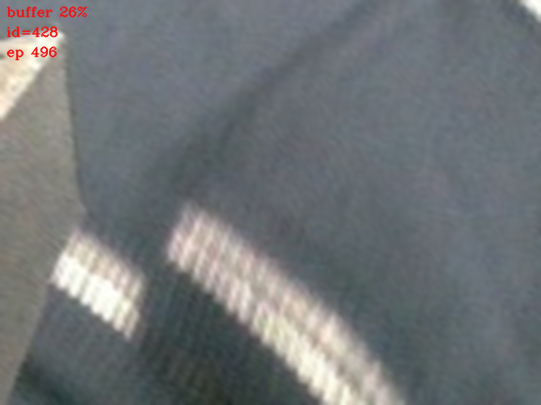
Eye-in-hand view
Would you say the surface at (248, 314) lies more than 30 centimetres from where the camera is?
No.
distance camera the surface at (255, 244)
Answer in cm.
15.3 centimetres.
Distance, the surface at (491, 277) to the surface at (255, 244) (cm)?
4.8 centimetres.
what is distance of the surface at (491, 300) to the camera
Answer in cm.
15.8 centimetres.
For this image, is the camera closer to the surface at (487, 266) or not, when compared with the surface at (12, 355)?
No.
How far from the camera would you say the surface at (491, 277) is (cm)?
16.0 centimetres.
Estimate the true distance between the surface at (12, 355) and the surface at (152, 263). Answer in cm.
5.7 centimetres.
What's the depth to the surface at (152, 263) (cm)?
14.7 centimetres.
